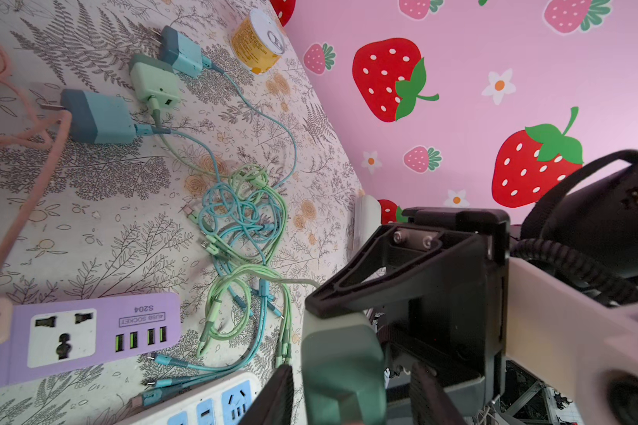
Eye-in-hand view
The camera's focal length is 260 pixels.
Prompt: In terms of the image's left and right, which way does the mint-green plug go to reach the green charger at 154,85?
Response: left

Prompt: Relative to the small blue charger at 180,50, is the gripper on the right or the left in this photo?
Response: right

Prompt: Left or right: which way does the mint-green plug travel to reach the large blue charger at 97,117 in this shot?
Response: left

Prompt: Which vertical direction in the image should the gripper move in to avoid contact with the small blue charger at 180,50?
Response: down

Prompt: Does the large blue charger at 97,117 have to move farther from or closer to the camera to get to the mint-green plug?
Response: closer

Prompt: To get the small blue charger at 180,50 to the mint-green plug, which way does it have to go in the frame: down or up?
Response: down

